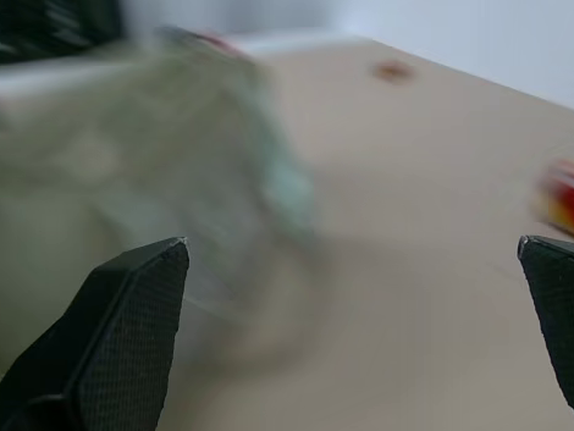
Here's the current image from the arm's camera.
Operator: What's the distance from my viewpoint to the spot at pixel (75, 305)? Roughly is fine.
Robot: approx. 7 centimeters
Operator: Compute the depth of the spot at pixel (130, 385) in camera coordinates. Roughly is fine.
Robot: approx. 7 centimeters
Operator: Compute the depth of the spot at pixel (112, 366) in camera coordinates. Roughly is fine.
Robot: approx. 7 centimeters
Operator: Estimate the depth separation of the spot at pixel (535, 211) relative to the spot at pixel (111, 283). Roughly is fine.
Robot: approx. 35 centimeters
Operator: Please report the distance between the lens and the spot at pixel (558, 227). Roughly is fine.
Robot: approx. 41 centimeters
